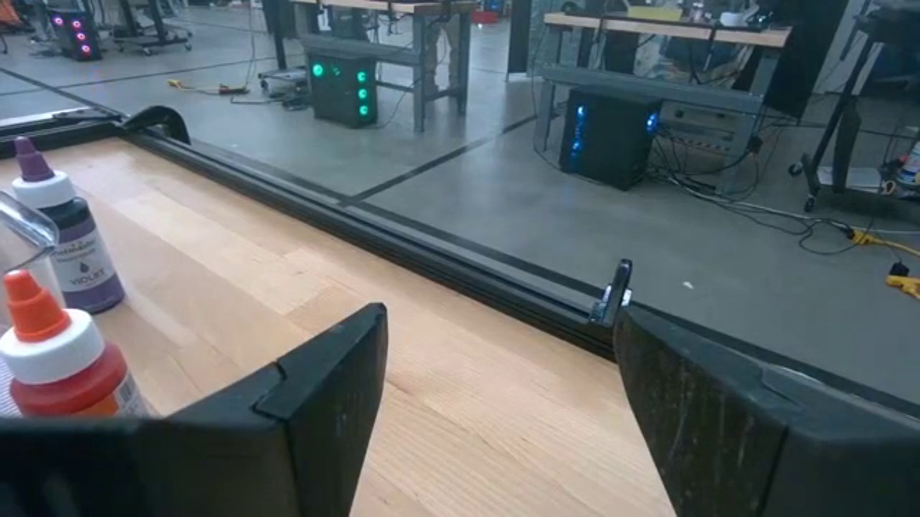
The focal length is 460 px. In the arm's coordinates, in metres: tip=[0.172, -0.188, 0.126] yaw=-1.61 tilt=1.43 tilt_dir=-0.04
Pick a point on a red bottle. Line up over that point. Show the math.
Red bottle: at (68, 366)
Spot straight below the gripper: below the picture
Error right in the picture ≈ -0.154 m
Error up in the picture ≈ 0.041 m
Picture right, in the arm's axes = (cos(yaw), sin(yaw)) = (cos(-1.61), sin(-1.61)) = (-0.039, -0.999)
Picture up, in the arm's axes = (-sin(yaw), cos(yaw)) = (0.999, -0.039)
Move = error right × picture right + error up × picture up = -0.154 × (-0.039, -0.999) + 0.041 × (0.999, -0.039) = (0.047, 0.152) m
Target = tip + move = (0.172, -0.188) + (0.047, 0.152) = (0.219, -0.036) m
Distance to move = √(0.047² + 0.152²) = 0.159 m
Lined up before moving (within 0.02 m)? 0.159 ≥ 0.02, so no
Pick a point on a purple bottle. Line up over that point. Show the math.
Purple bottle: at (43, 188)
Spot straight below the gripper: below the picture
Error right in the picture ≈ -0.266 m
Error up in the picture ≈ 0.179 m
Picture right, in the arm's axes = (cos(yaw), sin(yaw)) = (cos(-1.61), sin(-1.61)) = (-0.039, -0.999)
Picture up, in the arm's axes = (-sin(yaw), cos(yaw)) = (0.999, -0.039)
Move = error right × picture right + error up × picture up = -0.266 × (-0.039, -0.999) + 0.179 × (0.999, -0.039) = (0.189, 0.259) m
Target = tip + move = (0.172, -0.188) + (0.189, 0.259) = (0.361, 0.071) m
Distance to move = √(0.189² + 0.259²) = 0.321 m
Lined up before moving (within 0.02 m)? 0.321 ≥ 0.02, so no
